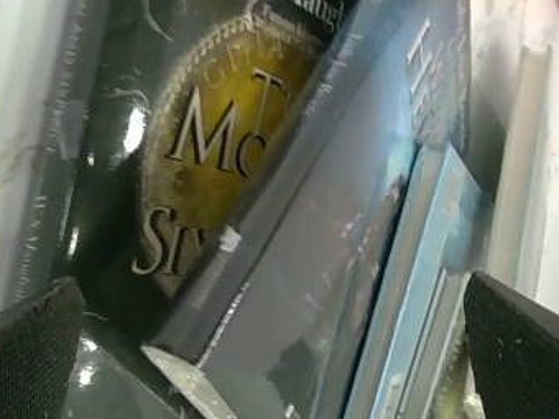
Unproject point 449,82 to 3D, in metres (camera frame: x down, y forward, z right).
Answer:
(-0.057, 0.289, 0.076)

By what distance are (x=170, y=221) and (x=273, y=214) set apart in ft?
0.122

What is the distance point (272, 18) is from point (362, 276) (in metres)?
0.097

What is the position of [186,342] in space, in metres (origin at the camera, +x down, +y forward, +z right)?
(0.033, 0.157, -0.023)

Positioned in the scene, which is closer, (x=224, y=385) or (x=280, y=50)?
(x=224, y=385)

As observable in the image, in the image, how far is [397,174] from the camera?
24.9cm

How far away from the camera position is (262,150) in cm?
22.3

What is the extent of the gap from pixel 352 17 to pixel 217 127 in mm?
60

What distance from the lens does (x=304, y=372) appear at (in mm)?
212

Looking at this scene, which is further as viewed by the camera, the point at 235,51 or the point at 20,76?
the point at 235,51

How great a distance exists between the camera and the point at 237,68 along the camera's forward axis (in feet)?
0.672

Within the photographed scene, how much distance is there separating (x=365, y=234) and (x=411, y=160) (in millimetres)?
47

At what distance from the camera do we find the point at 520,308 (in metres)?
0.121

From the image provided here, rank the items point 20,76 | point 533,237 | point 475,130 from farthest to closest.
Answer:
point 475,130 → point 533,237 → point 20,76

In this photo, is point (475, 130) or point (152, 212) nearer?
point (152, 212)

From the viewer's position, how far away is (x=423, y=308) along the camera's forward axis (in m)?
0.279

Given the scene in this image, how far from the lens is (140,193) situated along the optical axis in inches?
7.25

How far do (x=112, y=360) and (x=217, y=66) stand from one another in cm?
9.4

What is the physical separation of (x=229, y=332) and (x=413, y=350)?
139 mm

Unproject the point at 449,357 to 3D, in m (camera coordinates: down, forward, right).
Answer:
(0.068, 0.297, 0.079)

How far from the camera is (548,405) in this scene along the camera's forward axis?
0.338ft

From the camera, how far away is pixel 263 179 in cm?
18.1

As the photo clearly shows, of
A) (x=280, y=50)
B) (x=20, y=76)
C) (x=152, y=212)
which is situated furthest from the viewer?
(x=280, y=50)
